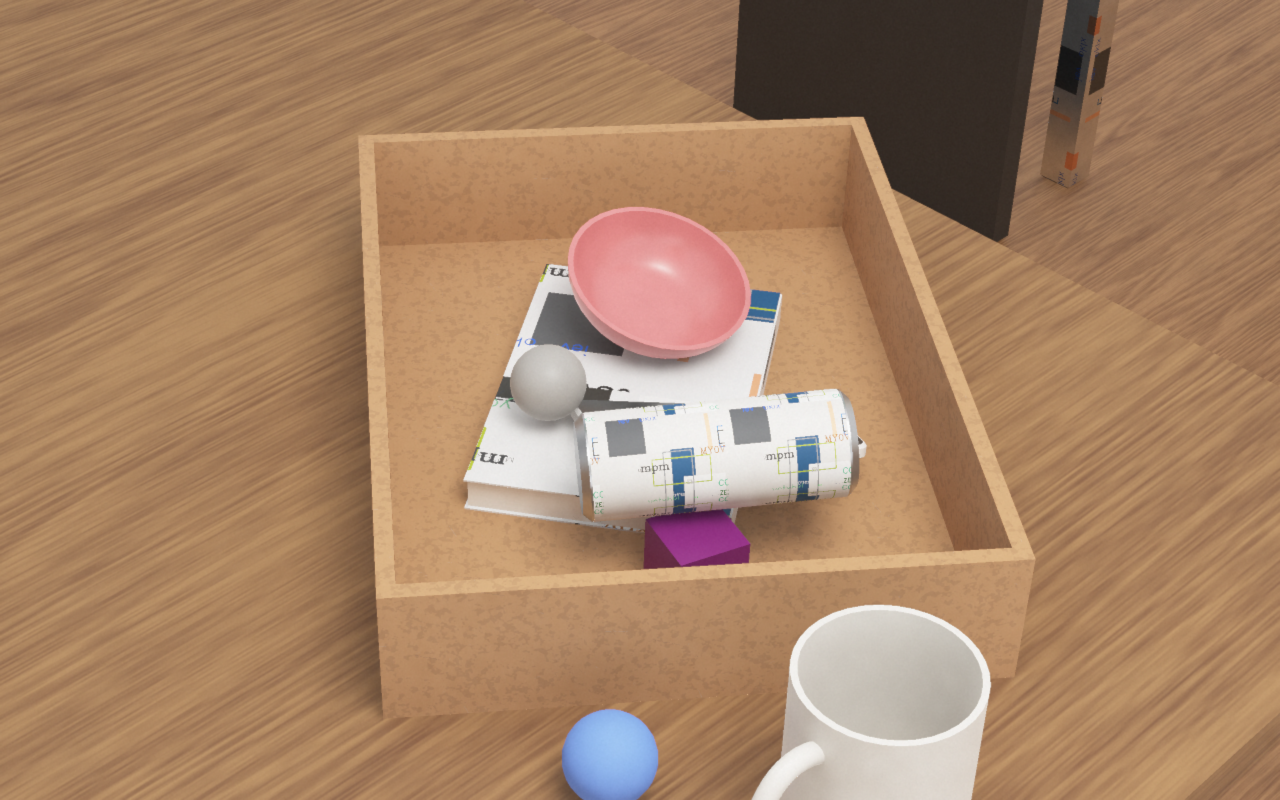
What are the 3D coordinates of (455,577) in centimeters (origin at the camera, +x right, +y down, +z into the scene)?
(-9.2, 8.8, 111.3)

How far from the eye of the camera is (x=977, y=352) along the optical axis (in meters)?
1.28

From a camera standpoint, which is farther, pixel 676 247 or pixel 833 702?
pixel 676 247

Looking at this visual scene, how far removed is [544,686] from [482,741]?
0.125ft

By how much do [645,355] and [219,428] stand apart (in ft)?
0.76

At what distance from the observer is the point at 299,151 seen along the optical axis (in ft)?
4.71

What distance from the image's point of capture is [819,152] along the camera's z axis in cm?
134.3

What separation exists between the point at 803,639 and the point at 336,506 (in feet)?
1.03

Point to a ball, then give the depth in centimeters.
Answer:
(609, 756), 97.3 centimeters

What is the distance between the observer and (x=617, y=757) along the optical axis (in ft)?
3.19

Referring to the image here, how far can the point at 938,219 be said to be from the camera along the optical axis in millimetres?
1392

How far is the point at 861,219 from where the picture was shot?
1320 mm

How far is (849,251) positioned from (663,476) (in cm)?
33.7

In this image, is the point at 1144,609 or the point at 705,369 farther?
the point at 705,369

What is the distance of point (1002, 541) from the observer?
1048 mm

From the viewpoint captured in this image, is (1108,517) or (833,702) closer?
(833,702)

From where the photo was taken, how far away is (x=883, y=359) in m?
1.27

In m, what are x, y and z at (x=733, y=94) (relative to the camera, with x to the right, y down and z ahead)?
(0.119, -0.388, 2.850)
